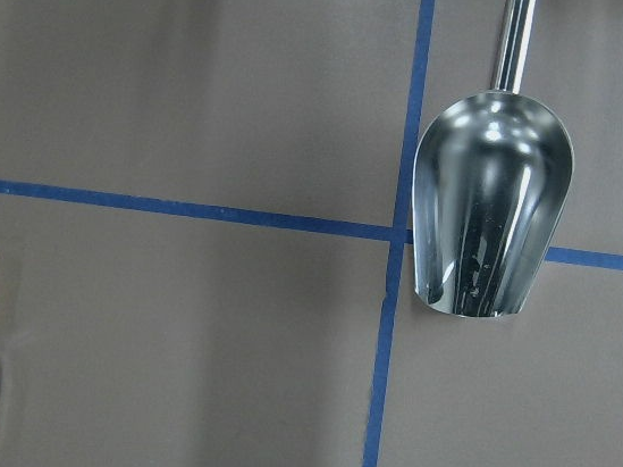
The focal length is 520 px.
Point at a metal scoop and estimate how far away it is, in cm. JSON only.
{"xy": [491, 217], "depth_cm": 33.2}
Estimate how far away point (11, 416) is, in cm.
37.6
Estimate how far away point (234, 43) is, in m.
0.38
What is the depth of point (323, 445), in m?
0.36
